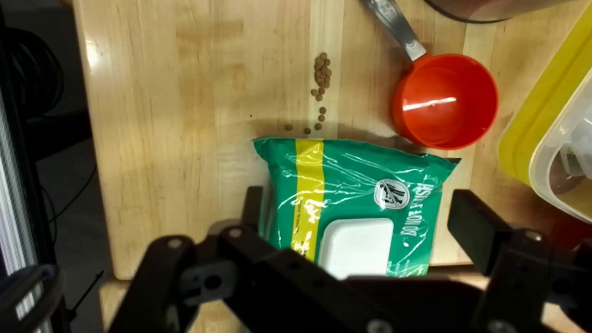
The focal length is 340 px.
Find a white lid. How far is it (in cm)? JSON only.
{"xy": [359, 245], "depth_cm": 27.4}
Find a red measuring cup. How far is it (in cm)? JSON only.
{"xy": [446, 102], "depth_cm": 28.2}
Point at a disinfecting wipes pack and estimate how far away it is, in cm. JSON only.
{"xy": [352, 170], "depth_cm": 26.8}
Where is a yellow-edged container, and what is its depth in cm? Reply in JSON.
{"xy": [532, 138], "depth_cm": 26.8}
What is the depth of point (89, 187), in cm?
122.9
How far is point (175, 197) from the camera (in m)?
0.302
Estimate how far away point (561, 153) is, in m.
0.305
